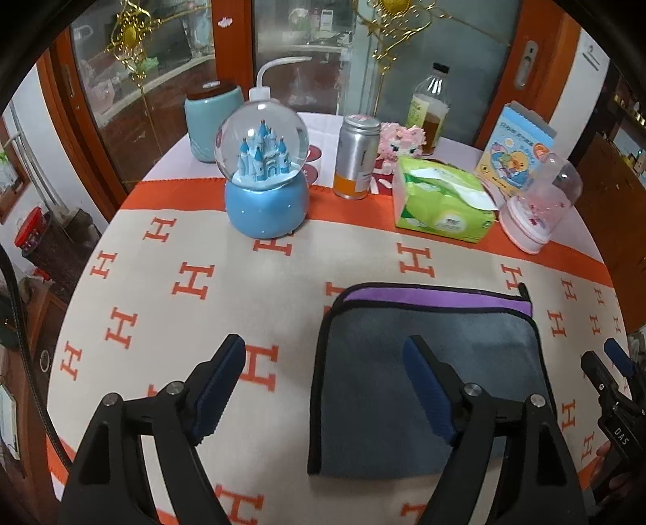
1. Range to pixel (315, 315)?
249 mm
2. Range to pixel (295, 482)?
161 mm
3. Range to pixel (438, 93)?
331 mm
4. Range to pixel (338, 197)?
343 mm
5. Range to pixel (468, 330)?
235 mm
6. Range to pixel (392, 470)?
155 mm
